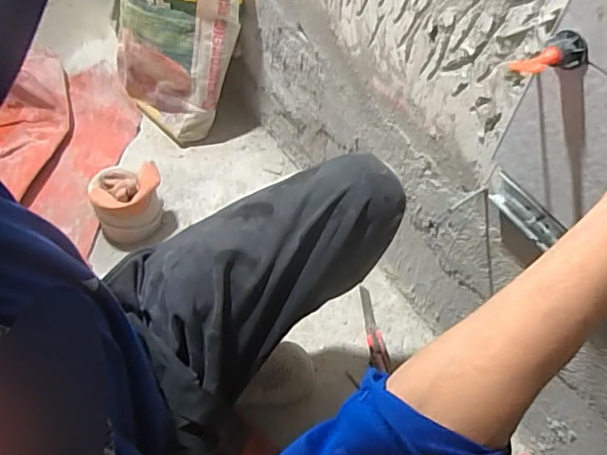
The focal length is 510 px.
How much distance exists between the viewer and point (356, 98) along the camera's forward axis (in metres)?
0.782

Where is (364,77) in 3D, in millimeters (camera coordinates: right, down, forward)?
(89, -216, 743)

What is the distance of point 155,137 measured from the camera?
45.41 inches

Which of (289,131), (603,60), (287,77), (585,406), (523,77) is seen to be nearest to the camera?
(603,60)

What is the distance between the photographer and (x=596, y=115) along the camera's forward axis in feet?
1.415

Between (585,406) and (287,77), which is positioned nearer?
(585,406)

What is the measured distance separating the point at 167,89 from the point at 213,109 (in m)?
0.107

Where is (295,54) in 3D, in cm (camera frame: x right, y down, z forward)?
(-1.4, -29.9, 88.9)

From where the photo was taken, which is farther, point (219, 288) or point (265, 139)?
point (265, 139)

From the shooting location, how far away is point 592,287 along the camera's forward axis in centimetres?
28.5

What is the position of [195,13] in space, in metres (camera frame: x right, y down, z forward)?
(-0.202, -0.400, 0.963)

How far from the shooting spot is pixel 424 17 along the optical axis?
1.952 ft

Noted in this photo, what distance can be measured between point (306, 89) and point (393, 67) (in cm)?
25.4

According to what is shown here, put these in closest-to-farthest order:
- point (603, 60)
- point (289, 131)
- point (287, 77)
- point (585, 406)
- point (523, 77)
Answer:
point (603, 60)
point (523, 77)
point (585, 406)
point (287, 77)
point (289, 131)

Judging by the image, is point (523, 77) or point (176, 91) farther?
point (176, 91)

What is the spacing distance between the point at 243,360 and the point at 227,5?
0.695m

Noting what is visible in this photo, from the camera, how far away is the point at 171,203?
101.6 cm

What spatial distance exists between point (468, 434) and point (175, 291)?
333mm

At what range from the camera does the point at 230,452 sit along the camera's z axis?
55.5cm

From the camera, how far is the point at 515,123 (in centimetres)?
51.2

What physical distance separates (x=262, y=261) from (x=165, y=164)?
2.037 feet

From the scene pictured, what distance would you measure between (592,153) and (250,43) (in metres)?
0.757

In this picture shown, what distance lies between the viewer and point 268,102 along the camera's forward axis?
108.2 cm
